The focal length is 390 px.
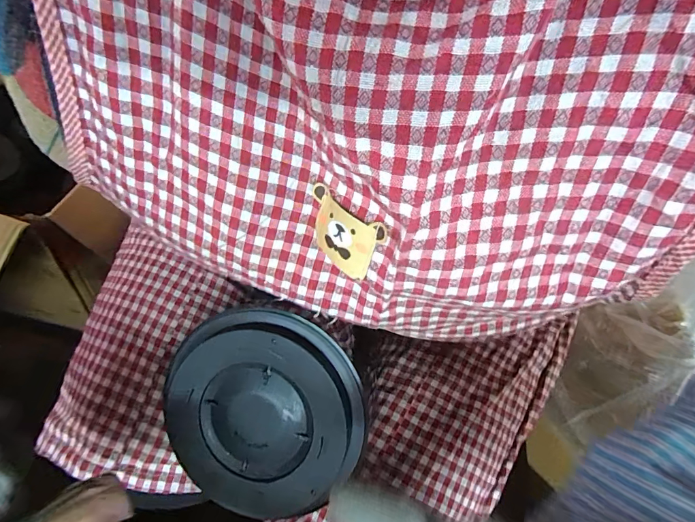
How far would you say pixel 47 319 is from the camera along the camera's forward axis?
0.515 m

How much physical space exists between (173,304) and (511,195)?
25.9 centimetres

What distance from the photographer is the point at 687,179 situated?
133mm

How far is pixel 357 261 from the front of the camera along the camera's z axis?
7.19 inches

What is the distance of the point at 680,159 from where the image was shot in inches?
5.24

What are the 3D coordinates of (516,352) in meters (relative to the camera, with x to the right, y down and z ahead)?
(0.150, 0.081, 0.350)

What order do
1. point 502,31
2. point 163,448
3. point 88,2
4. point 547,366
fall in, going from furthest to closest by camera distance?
1. point 547,366
2. point 163,448
3. point 88,2
4. point 502,31

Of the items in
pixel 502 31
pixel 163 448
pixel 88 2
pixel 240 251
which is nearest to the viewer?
pixel 502 31

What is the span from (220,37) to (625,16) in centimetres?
14.6

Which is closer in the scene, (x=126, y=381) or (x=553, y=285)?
(x=553, y=285)

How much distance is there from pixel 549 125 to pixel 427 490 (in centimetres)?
25.9

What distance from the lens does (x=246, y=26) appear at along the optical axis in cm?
15.8

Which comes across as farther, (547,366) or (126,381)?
(547,366)

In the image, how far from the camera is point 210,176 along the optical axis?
0.610 feet

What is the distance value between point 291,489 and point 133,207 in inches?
7.25

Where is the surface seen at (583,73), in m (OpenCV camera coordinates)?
(0.080, -0.064, 0.131)

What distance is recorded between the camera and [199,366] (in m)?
0.230

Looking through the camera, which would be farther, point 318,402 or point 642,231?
point 318,402

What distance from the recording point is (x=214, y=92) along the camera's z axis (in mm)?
165

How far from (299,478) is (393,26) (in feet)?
0.753

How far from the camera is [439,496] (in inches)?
11.38

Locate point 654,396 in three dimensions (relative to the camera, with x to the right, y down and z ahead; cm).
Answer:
(30.0, 13.3, 39.2)

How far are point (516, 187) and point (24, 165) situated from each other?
0.717 metres
